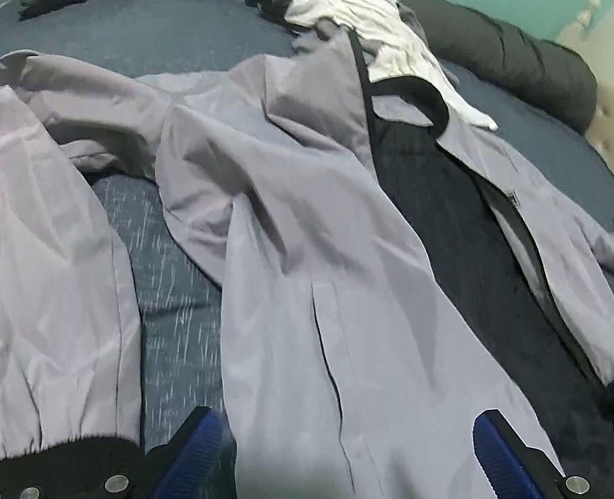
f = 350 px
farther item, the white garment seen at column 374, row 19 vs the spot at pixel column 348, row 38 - The white garment seen at column 374, row 19
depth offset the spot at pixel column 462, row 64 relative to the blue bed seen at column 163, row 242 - 0.584 m
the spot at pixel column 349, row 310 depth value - 0.231 m
